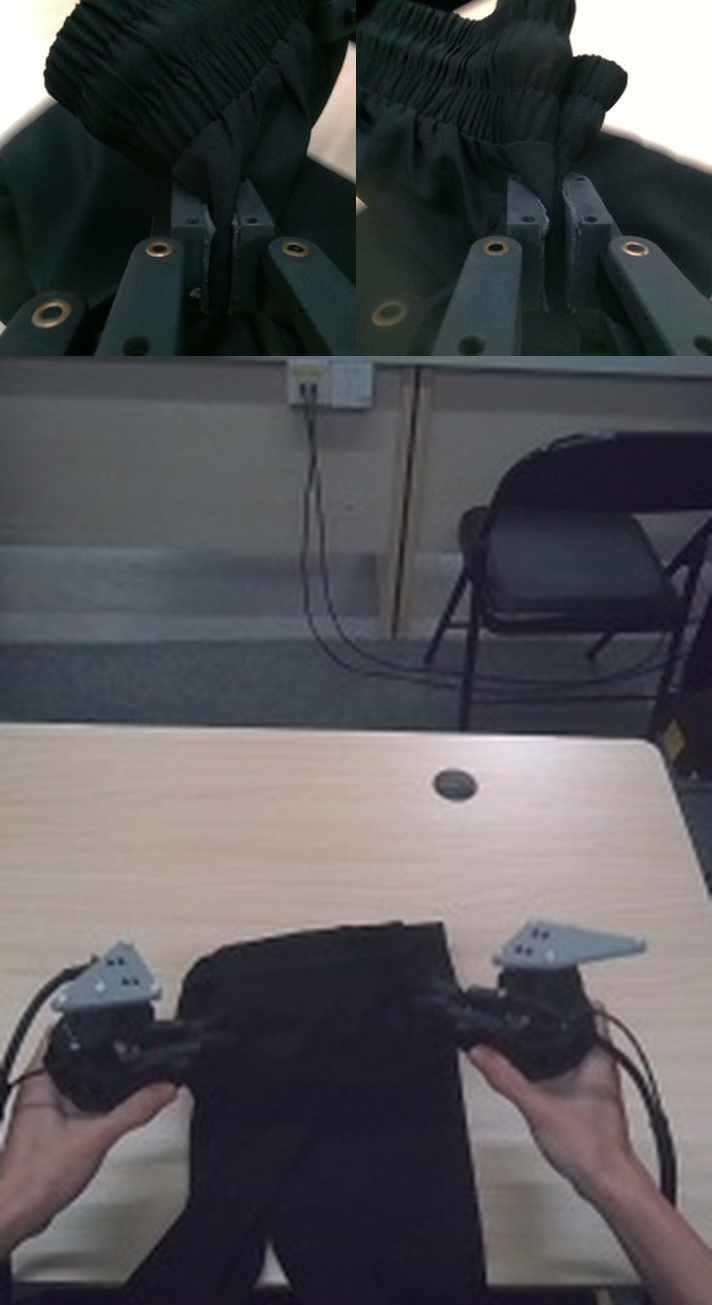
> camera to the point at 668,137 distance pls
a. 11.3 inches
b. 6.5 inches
a
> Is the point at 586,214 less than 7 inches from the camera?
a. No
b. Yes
b
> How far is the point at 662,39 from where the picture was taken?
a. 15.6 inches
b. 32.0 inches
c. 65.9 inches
a
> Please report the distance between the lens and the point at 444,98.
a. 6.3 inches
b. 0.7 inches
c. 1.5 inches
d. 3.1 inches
a
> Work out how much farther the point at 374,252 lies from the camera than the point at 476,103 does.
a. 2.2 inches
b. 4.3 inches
b
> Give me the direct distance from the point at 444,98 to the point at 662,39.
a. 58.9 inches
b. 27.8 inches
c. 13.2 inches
c
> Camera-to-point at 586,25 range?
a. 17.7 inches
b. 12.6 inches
a
